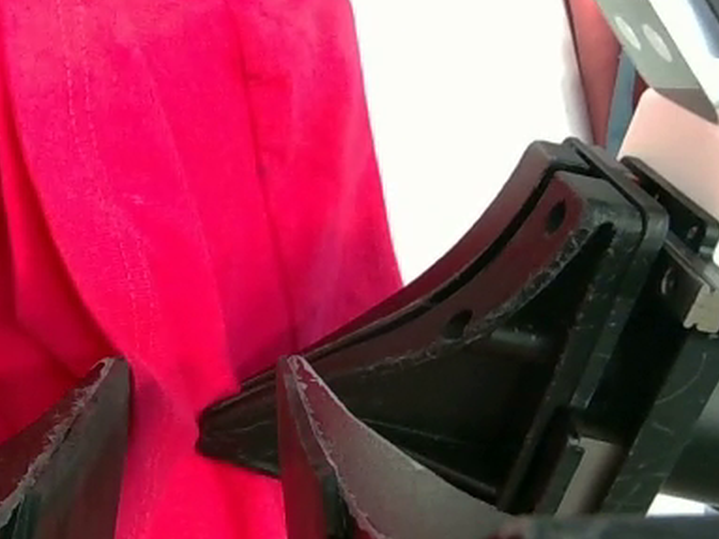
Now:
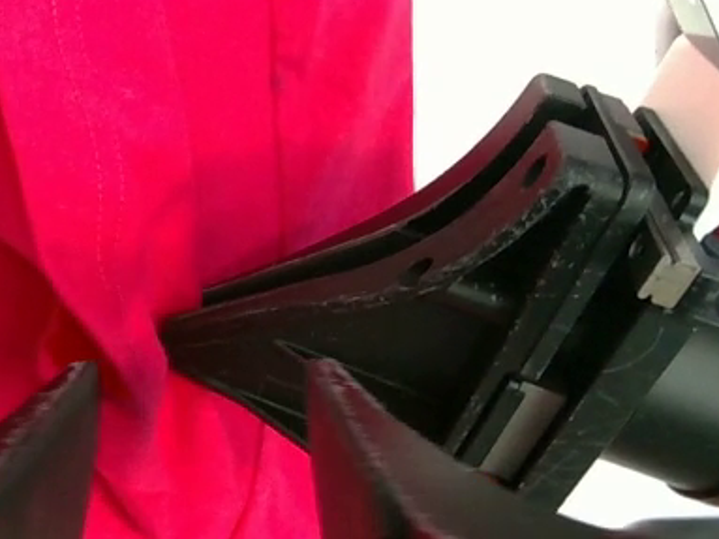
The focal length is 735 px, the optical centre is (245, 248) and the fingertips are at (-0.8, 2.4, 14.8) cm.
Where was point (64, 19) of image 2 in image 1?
[81, 128]
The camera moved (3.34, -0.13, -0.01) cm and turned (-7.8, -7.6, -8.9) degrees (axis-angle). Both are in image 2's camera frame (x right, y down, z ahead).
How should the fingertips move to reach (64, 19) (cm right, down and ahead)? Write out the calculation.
In image 1: (81, 128)
Lens distortion: small
Corrected for the turn = (81, 128) rotated by (7.8, 7.6, 8.9) degrees = (205, 9)
Disparity in x = 205 - 64 = 141 px
Pixels from centre = 205 - 245 = -40 px
Depth = (focal length * move right - pixels from centre * move ahead) / disparity = (735 * 3.34 - (-40) * (-0.01)) / 141 = (2454.9 - 0.4) / 141 = 2454.5 / 141 = 17.4 cm
Right of the camera = (x - centre x) * depth / focal length = (64 - 245) * 17.4 / 735 = -4.3 cm
Down from the camera = (y - centre y) * depth / focal length = (19 - 248) * 17.4 / 735 = -5.4 cm
From the fingertips = (right, down, depth) - fingertips = (-4.3, -5.4, 17.4) - (-0.8, 2.4, 14.8) = (-3.5, -7.8, 2.6) cm
Would the fingertips close on that exact spot? no
